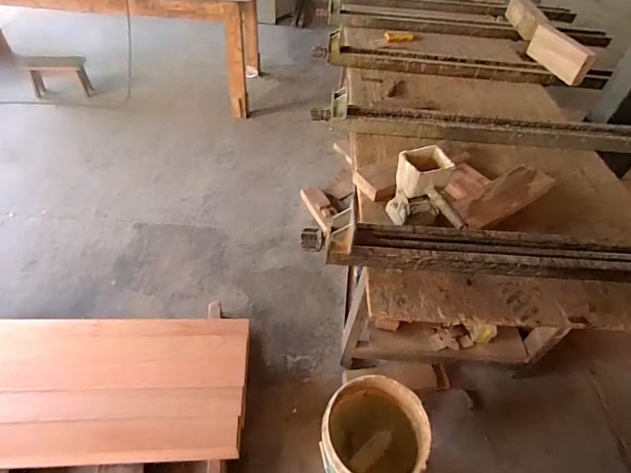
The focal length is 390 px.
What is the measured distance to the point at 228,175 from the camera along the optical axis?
7.254 feet

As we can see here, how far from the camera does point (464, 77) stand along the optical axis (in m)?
1.492

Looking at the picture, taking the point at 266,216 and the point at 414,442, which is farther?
the point at 266,216

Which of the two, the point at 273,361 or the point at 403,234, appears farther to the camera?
the point at 273,361

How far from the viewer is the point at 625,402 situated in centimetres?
145.3

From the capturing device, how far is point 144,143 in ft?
7.572

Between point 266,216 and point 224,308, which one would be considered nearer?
point 224,308

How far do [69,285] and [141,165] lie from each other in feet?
2.548

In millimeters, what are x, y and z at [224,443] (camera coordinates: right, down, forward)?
(-274, 622, 1161)

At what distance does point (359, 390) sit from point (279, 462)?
41.1 centimetres

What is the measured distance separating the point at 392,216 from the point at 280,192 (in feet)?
3.850

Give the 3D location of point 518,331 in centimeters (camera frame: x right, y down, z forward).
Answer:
(74.4, 34.8, 141.6)

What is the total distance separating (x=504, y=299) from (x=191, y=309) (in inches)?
50.74

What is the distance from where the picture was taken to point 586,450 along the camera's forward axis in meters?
1.350

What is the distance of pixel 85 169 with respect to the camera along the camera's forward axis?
2.159 meters

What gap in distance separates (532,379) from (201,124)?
2.244 m

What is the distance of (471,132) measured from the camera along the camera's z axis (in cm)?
125.9

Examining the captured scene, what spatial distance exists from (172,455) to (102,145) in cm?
185.1

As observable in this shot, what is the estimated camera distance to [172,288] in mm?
1758

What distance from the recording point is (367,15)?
1830mm

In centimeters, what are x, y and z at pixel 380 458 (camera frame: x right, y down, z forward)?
(19.0, 65.0, 113.3)

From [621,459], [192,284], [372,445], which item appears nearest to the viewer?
[372,445]

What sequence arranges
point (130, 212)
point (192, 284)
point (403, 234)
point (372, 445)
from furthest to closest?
point (130, 212) > point (192, 284) > point (372, 445) > point (403, 234)
